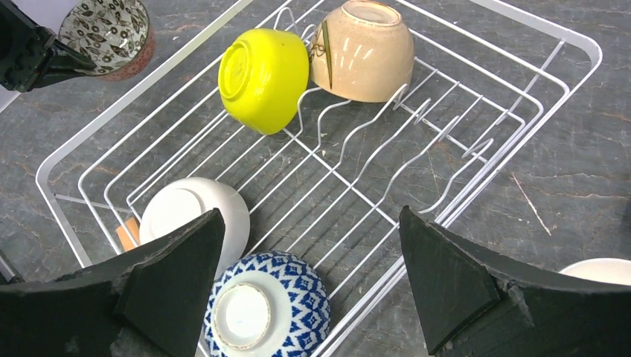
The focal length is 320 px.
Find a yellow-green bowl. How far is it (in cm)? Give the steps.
Position in the image: (263, 67)
Edge pixels: (244, 124), (281, 30)
Apparent span = √((281 - 244)² + (124 - 30)²) = 101 px
Physical span ≈ 9.9 cm
Depth = focal length · physical span / apparent span = 320 · 9.9 / 101 = 31.4 cm
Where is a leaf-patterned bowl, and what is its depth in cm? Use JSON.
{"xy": [106, 30], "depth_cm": 39.4}
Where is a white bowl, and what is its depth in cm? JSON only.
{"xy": [193, 195], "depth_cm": 29.8}
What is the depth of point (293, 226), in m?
0.353
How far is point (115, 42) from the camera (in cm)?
39.3
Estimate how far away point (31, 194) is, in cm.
44.3
